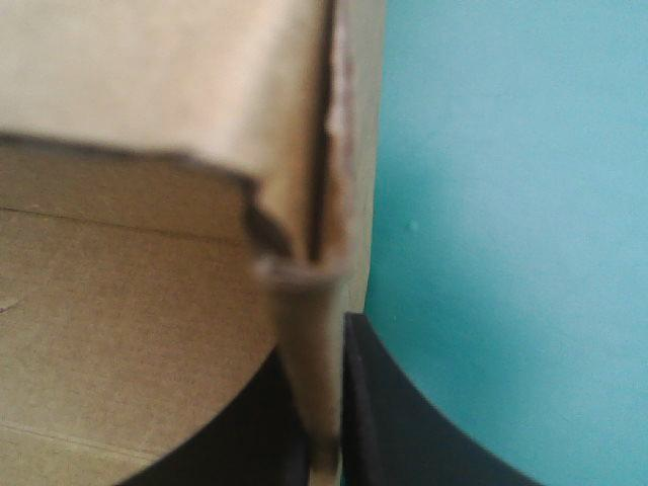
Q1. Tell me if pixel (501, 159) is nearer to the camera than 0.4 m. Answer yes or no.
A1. Yes

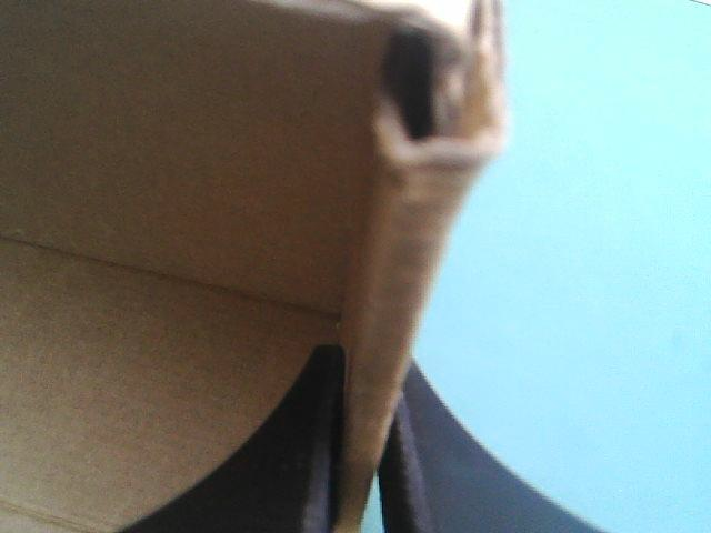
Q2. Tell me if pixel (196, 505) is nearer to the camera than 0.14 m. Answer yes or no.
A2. Yes

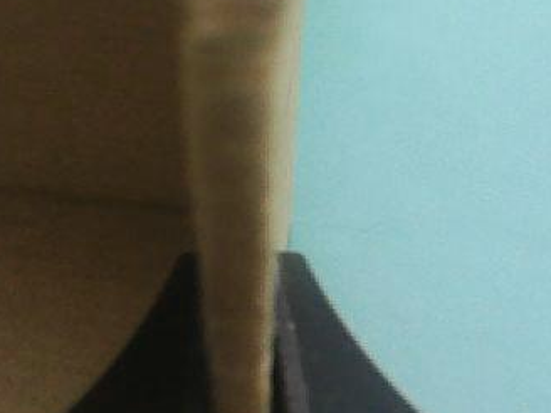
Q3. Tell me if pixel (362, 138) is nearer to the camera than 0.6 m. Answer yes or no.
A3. Yes

